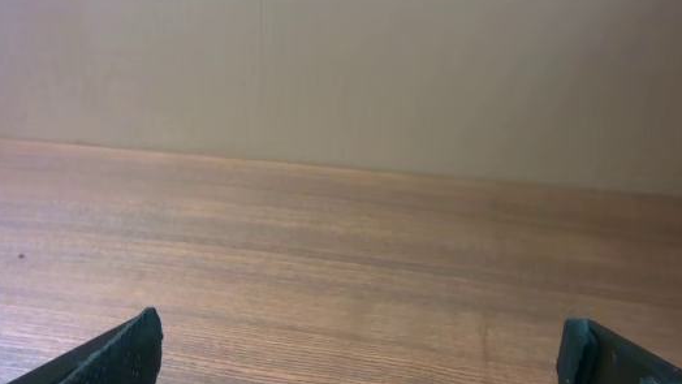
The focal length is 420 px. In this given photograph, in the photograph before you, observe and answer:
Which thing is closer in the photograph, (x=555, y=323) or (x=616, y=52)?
(x=555, y=323)

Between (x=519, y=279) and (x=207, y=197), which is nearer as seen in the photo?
(x=519, y=279)

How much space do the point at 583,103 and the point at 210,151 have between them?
0.552m

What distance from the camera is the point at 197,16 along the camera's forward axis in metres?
0.586

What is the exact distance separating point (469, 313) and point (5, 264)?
43.8 cm

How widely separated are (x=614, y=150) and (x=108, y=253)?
644 mm

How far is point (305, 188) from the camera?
583 millimetres

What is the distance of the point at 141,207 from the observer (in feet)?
1.728

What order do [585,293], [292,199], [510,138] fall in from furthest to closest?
[510,138], [292,199], [585,293]

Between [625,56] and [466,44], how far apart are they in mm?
203

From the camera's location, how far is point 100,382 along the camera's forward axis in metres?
0.077

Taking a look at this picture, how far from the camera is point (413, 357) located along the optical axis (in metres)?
0.324

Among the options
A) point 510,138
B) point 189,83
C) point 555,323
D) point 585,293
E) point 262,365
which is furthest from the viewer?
point 189,83

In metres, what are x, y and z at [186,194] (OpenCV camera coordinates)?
(-0.198, 0.003, 0.556)

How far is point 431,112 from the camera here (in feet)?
1.934

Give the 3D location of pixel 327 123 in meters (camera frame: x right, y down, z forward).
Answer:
(-0.019, -0.102, 0.623)

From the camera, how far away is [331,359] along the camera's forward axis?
12.73 inches

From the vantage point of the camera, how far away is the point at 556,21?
1.674 ft

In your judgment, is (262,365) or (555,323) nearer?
(262,365)

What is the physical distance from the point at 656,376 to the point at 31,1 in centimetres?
79.6

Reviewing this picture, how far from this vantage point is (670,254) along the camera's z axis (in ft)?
1.475

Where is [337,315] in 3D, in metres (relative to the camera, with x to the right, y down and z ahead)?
(-0.002, 0.106, 0.364)

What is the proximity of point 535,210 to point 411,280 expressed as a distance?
23.3 centimetres
